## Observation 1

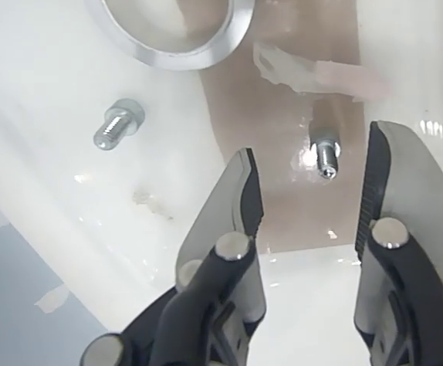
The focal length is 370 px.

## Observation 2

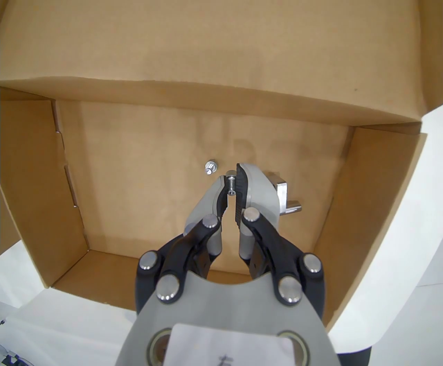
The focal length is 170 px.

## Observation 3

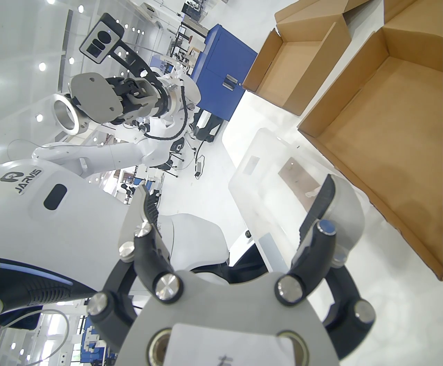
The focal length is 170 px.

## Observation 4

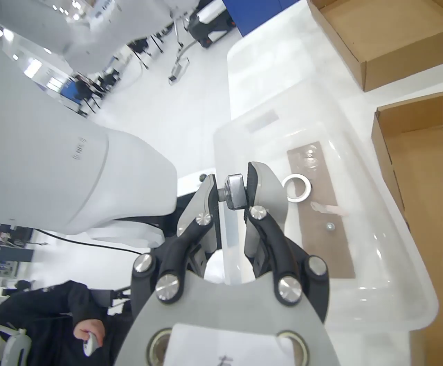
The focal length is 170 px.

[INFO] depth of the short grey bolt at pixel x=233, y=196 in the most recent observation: 117 mm.
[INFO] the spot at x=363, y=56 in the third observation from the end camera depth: 85 mm.
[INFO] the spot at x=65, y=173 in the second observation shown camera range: 175 mm.
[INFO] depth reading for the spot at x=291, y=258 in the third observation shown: 361 mm.
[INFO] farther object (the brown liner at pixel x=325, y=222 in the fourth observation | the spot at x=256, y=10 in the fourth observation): The spot at x=256, y=10 in the fourth observation.
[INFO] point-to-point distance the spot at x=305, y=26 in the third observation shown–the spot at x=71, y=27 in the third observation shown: 5616 mm.
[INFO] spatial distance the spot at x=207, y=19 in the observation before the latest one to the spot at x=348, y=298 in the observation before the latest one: 5853 mm.
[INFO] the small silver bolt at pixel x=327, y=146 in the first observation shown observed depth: 142 mm.
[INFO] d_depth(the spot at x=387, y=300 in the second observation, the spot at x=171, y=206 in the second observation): 41 mm.
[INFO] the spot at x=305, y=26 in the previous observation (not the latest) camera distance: 450 mm.
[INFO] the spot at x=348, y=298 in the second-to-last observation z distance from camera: 64 mm.
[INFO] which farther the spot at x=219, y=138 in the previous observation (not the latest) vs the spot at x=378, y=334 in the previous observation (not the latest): The spot at x=219, y=138 in the previous observation (not the latest).
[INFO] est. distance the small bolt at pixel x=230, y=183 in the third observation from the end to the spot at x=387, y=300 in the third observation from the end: 319 mm.
